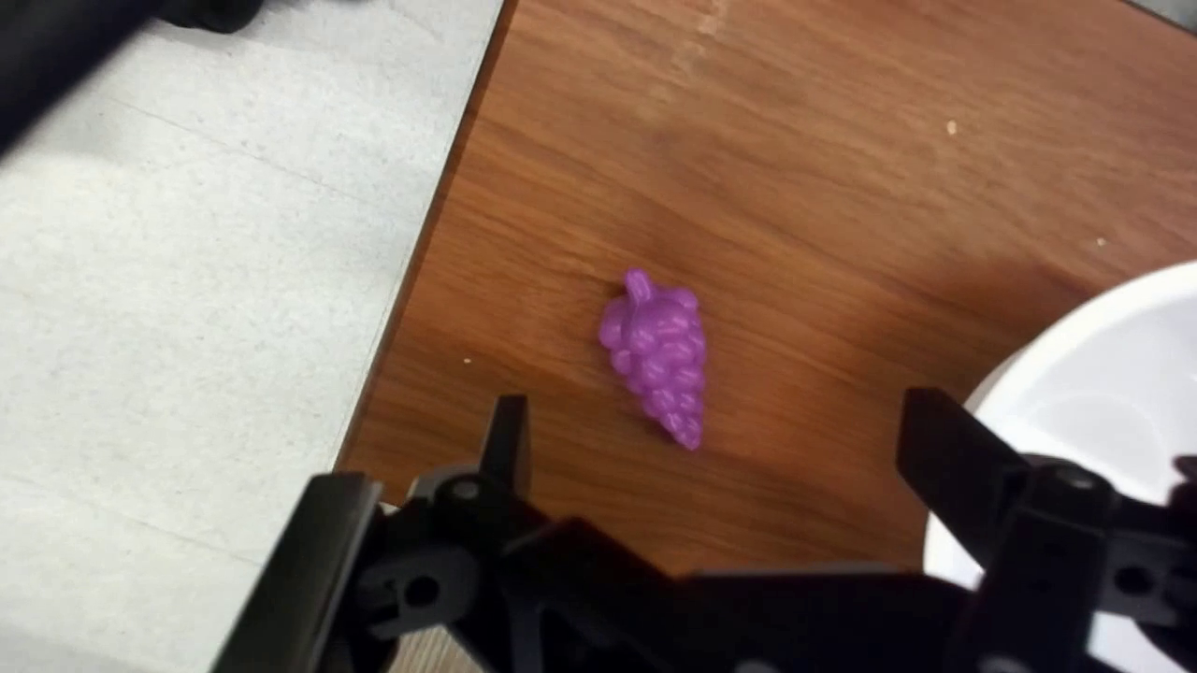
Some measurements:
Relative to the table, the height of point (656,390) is 3.3 cm.
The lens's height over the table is 29.6 cm.
